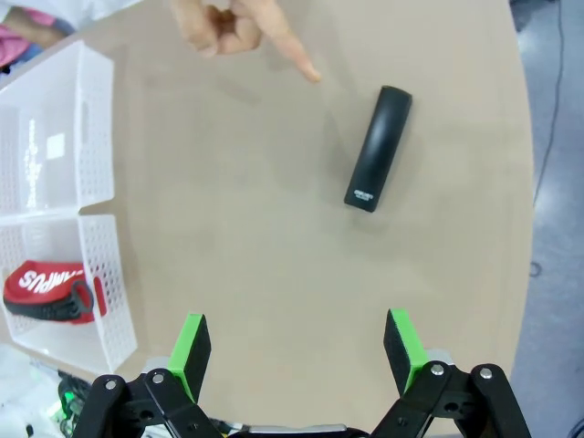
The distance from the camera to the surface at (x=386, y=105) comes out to 25.6 centimeters.
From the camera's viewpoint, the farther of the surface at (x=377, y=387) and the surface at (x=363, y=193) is the surface at (x=377, y=387).
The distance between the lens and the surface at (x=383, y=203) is 32.0 centimeters.
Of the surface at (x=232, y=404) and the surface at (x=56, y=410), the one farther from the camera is the surface at (x=56, y=410).
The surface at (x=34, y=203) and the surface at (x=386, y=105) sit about 55.5 centimeters from each other.
